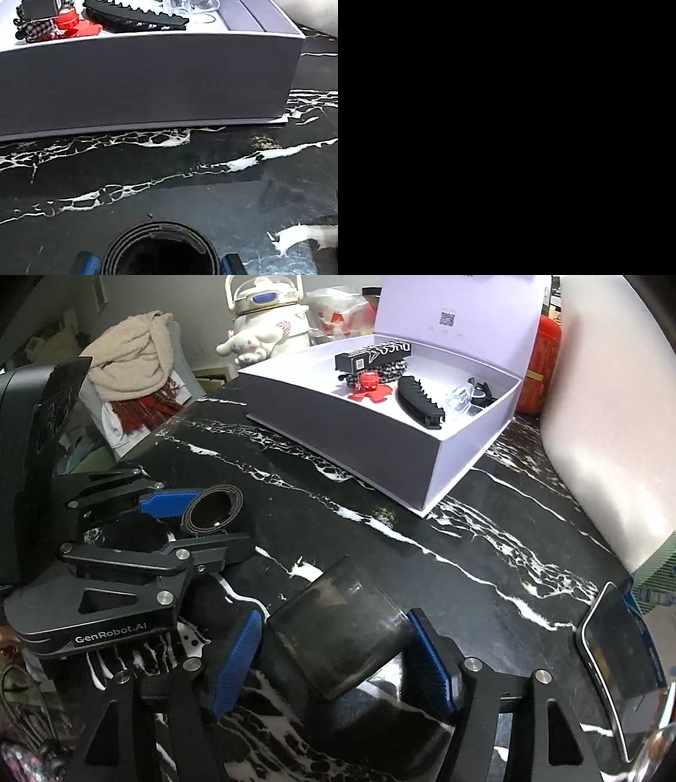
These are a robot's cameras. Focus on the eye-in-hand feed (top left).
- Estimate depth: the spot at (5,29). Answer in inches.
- 11.1 inches.
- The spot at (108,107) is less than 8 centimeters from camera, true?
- No.
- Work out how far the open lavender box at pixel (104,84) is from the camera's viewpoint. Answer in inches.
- 6.4 inches.
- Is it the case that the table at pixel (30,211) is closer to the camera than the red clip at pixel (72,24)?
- Yes.
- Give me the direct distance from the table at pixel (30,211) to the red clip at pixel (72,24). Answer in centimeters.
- 16.3 centimeters.
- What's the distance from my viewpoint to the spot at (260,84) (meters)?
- 0.172 meters.
